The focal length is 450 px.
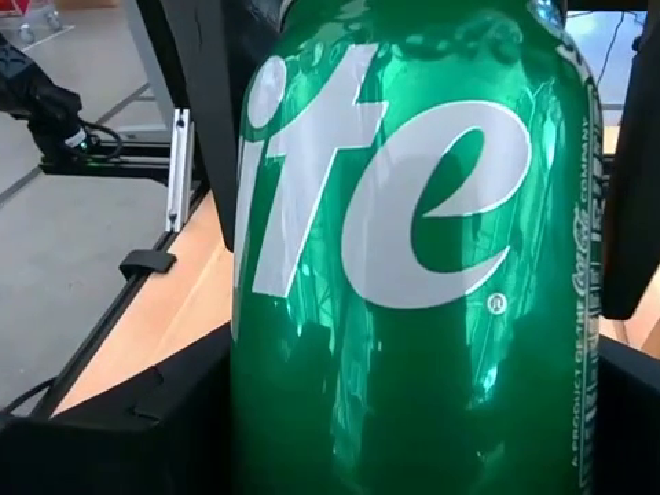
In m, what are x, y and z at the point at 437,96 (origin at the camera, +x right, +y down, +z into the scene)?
(0.014, -0.020, 0.058)

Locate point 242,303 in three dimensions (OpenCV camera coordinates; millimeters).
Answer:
(-13, 9, 71)

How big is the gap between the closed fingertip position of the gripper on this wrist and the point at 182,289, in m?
0.413

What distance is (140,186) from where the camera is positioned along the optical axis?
6.921ft

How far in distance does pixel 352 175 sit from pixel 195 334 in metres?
0.408

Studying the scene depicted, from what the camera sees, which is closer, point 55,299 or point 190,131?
point 190,131

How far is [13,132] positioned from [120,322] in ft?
9.326

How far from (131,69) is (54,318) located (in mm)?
2338

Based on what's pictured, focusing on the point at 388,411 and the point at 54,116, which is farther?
the point at 54,116

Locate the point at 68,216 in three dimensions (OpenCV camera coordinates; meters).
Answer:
(-1.119, -0.132, 1.991)

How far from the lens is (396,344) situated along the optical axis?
0.190 feet

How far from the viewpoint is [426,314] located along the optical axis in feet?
0.189

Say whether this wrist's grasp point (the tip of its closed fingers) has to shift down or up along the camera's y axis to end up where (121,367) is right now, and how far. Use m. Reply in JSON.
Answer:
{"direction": "down", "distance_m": 0.090}

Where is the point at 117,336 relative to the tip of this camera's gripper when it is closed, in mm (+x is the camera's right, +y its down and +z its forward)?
(-222, 67, 338)

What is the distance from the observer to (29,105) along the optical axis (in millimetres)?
611

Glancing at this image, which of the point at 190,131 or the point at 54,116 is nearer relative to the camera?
the point at 190,131

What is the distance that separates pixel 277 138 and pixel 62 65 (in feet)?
13.560

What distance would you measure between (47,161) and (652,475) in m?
0.785

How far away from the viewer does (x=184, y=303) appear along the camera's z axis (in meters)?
0.468

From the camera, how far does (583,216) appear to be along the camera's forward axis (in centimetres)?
6.1

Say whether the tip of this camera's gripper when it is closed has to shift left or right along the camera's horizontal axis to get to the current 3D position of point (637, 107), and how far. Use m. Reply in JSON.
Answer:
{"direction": "right", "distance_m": 0.028}

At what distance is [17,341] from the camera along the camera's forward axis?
1487mm

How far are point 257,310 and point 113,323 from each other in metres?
0.445

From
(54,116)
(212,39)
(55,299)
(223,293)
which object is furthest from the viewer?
(55,299)

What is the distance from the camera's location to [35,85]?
1.974ft

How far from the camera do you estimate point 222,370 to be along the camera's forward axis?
0.080 metres

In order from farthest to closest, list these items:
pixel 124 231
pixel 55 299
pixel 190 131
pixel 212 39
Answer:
pixel 124 231, pixel 55 299, pixel 190 131, pixel 212 39
